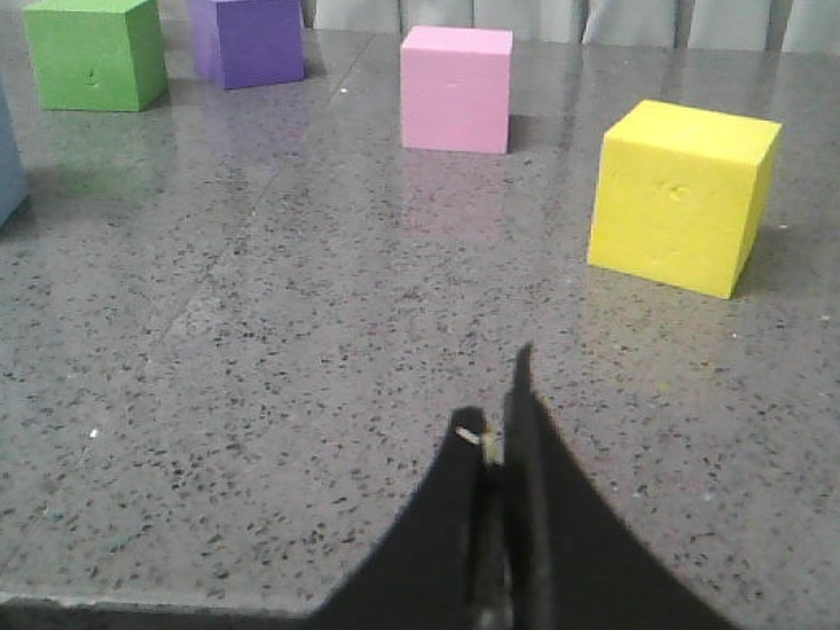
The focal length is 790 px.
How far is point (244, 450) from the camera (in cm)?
23.2
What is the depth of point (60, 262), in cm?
32.7
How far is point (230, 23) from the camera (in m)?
0.54
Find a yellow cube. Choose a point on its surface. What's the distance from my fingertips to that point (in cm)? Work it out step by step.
Where the fingertips would meet: pixel (506, 465), depth ≈ 11.7 cm
Yellow cube: pixel (686, 171), depth ≈ 31.1 cm
Forward = object depth - fingertip depth = 31.1 - 11.7 = 19.4 cm
Right of the fingertips ≈ 7.6 cm
Down from the fingertips ≈ -6.2 cm
Straight-line distance = √(forward² + right² + down²) = √(19.4² + 7.6² + (-6.2)²) = 21.7 cm
